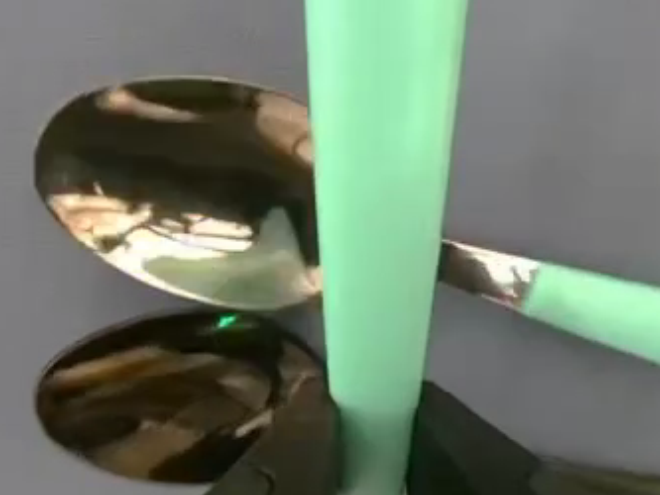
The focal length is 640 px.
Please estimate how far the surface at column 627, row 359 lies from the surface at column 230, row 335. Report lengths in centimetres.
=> Estimated: 7.9 cm.
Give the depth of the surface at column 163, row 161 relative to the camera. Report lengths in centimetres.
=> I'd estimate 10.1 cm.
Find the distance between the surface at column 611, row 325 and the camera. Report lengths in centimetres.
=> That's 11.2 cm.
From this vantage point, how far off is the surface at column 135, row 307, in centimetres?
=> 12.8 cm or so.
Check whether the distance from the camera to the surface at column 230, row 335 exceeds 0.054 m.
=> Yes
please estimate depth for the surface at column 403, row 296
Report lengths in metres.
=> It's roughly 0.075 m from the lens.
